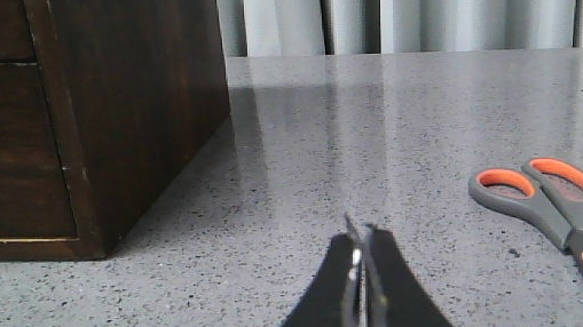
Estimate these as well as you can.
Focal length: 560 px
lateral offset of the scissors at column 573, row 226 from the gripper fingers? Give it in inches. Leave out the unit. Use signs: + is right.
4.7
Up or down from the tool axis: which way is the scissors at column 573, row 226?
down
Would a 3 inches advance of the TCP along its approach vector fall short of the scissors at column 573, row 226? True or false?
true
